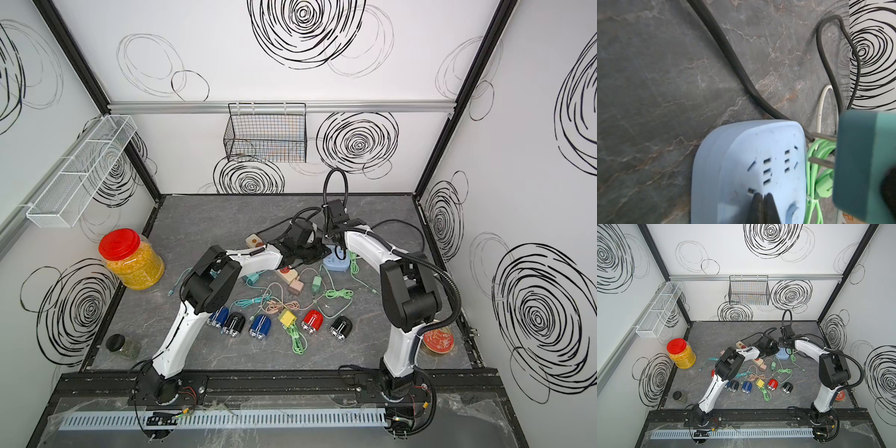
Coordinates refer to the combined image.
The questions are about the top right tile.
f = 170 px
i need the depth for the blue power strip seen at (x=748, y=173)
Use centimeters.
~9.4 cm.
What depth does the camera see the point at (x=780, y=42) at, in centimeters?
~16.7 cm.
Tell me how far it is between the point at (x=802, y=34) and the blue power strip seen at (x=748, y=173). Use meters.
~0.178 m.
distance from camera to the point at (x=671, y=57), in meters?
~0.094 m.
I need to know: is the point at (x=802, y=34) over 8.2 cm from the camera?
Yep.
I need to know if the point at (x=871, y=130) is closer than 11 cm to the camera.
Yep.
